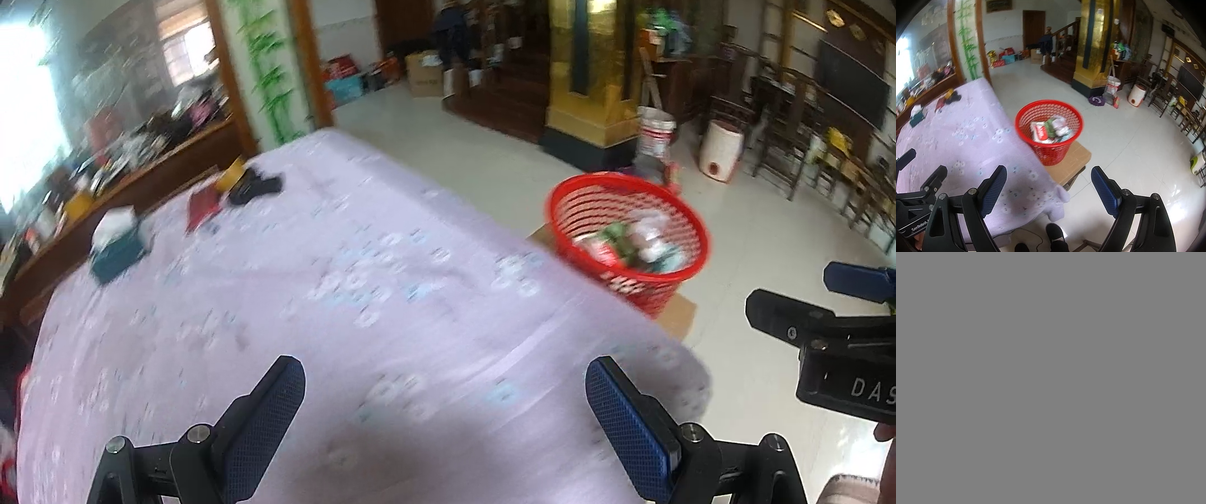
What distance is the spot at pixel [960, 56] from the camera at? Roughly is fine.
Somewhere near 694 millimetres.

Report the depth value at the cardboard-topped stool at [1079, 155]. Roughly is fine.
The depth is 488 millimetres.

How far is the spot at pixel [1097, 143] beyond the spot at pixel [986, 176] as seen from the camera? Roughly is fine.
The spot at pixel [1097, 143] sits 1032 millimetres further back.

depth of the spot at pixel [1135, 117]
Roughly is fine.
Close to 1643 millimetres.

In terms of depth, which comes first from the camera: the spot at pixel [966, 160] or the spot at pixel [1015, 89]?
The spot at pixel [966, 160].

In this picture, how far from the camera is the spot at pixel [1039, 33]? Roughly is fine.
It's about 3557 millimetres away.

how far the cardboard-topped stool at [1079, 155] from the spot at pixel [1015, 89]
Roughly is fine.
approx 2021 millimetres

